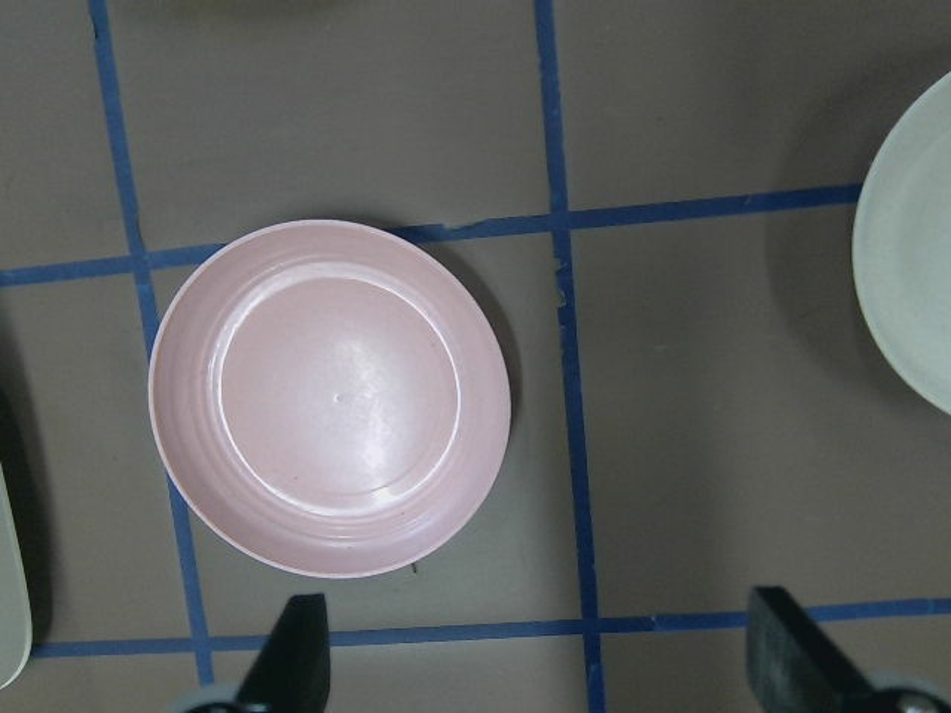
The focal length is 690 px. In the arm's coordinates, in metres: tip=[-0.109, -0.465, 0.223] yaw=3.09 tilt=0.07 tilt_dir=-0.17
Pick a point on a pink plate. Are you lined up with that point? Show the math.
Pink plate: pixel (329, 382)
Going straight down, the gripper lands at: (531, 413)
Offset right in the image ~ -0.117 m
Offset up in the image ~ 0.021 m
Image right, in the arm's axes = (cos(yaw), sin(yaw)) = (cos(3.09), sin(3.09)) = (-0.999, 0.052)
Image up, in the arm's axes = (-sin(yaw), cos(yaw)) = (-0.052, -0.999)
Move = offset right * image right + offset up * image up = -0.117 * (-0.999, 0.052) + 0.021 * (-0.052, -0.999) = (0.116, -0.027) m
Goal = tip + move = (-0.109, -0.465) + (0.116, -0.027) = (0.007, -0.492) m
Length of the move = sqrt(0.116**2 + (-0.027)**2) = 0.119 m
Lined up (within 0.02 m)? 0.119 >= 0.02, so no
